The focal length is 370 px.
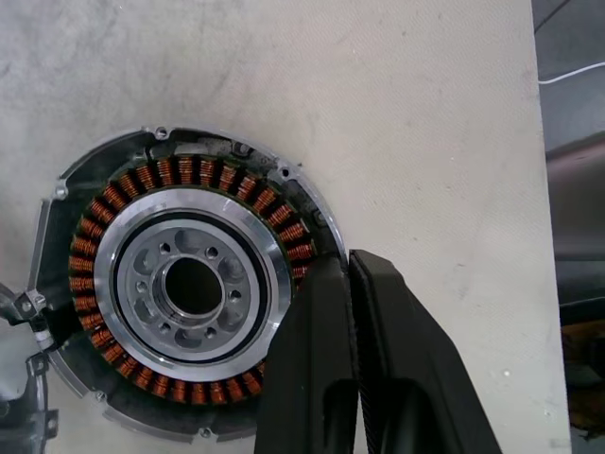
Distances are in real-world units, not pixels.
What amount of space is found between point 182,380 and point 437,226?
0.10m

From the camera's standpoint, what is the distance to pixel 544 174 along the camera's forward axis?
0.395 feet

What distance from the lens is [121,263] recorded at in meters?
0.11

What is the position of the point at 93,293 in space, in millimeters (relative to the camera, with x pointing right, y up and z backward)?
(-65, -19, -115)

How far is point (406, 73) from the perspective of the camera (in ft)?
0.39

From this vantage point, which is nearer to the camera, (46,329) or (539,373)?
(46,329)

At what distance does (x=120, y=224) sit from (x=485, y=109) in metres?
0.12

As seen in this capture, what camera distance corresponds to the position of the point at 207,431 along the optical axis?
116 mm

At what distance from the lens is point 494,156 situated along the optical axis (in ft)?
0.40

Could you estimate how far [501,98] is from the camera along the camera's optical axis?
11.7 cm

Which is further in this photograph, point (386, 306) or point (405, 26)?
point (405, 26)

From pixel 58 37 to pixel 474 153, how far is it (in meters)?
0.15

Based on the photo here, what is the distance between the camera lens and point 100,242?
112mm

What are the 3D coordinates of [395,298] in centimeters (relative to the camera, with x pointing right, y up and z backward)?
(1.8, -1.3, -7.1)

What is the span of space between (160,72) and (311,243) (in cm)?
8.0

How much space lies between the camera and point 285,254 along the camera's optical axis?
106mm

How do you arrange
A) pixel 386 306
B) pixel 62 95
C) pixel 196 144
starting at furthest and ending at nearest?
pixel 62 95
pixel 196 144
pixel 386 306

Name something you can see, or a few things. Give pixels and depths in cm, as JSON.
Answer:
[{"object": "housing", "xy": [180, 284], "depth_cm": 11.6}]
